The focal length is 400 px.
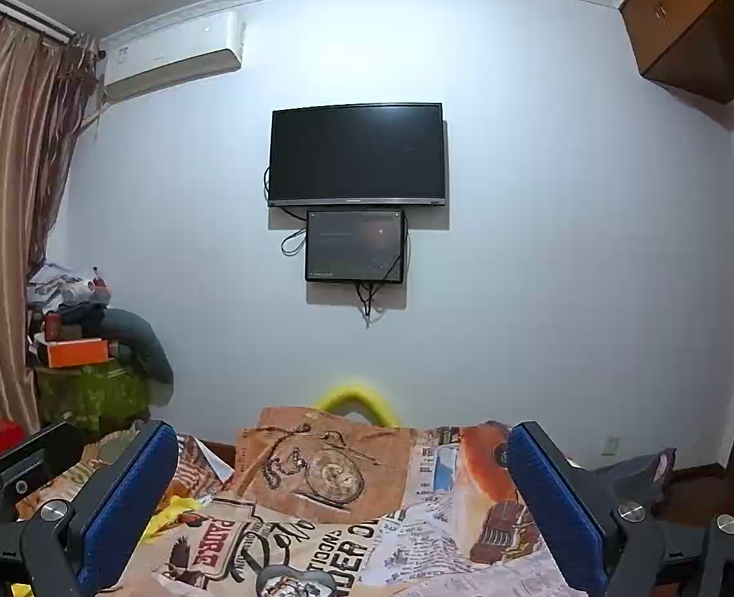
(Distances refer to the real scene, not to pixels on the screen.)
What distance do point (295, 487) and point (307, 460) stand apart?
0.074m

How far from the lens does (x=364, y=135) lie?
1544mm

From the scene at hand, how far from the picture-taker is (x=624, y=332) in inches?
59.26

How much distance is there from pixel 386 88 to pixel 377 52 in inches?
8.33

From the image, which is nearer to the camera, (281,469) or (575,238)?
(281,469)

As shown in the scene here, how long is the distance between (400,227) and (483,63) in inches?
34.94

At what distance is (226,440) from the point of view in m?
1.761

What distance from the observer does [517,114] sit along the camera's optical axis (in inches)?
60.11

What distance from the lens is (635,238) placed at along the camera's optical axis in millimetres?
1479

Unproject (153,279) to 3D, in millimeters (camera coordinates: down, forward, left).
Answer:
(-105, 1773, 1050)

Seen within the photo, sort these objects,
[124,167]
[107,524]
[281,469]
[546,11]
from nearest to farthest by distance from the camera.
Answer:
[107,524]
[281,469]
[546,11]
[124,167]

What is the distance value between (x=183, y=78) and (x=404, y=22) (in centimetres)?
116.3

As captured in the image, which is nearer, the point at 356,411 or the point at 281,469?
the point at 281,469

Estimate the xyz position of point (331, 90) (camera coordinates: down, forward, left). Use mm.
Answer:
(-941, 1625, 147)

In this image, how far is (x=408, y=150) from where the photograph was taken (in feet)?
5.008

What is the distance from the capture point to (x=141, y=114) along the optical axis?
1760 millimetres

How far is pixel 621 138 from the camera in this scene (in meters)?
1.462

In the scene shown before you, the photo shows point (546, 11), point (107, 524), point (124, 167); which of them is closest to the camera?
point (107, 524)

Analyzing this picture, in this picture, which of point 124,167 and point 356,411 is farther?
point 124,167

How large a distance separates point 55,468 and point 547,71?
2.021 m

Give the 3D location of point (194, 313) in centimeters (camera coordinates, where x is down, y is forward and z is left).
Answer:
(6.5, 175.1, 80.8)

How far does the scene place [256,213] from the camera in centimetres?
169.2

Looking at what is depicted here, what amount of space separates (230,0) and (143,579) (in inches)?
95.48
